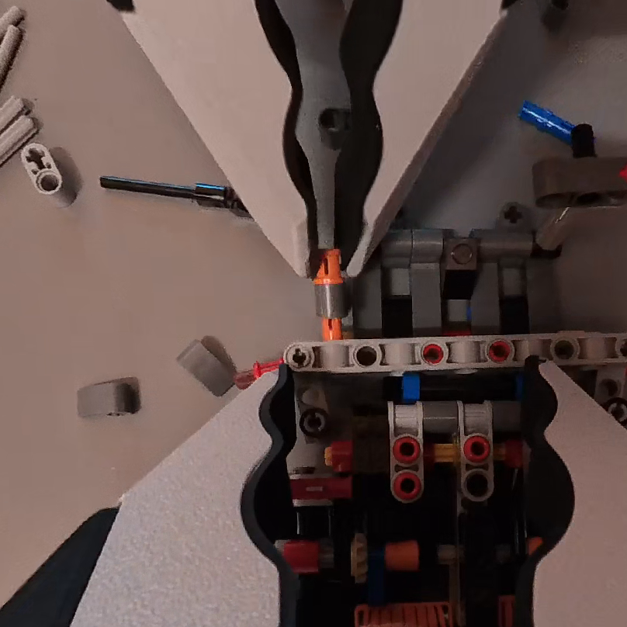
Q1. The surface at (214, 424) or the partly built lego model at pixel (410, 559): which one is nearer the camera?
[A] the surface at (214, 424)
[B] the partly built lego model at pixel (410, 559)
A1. [A] the surface at (214, 424)

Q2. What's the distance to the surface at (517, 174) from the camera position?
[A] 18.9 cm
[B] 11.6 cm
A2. [A] 18.9 cm

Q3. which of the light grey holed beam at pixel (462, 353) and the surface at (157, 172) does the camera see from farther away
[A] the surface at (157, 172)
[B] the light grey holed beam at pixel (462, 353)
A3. [A] the surface at (157, 172)

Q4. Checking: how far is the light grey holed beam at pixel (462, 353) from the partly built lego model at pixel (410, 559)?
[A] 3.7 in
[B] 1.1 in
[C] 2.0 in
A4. [C] 2.0 in

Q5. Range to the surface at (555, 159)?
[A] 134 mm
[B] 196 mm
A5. [A] 134 mm

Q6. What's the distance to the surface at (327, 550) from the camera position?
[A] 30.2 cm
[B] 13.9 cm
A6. [B] 13.9 cm

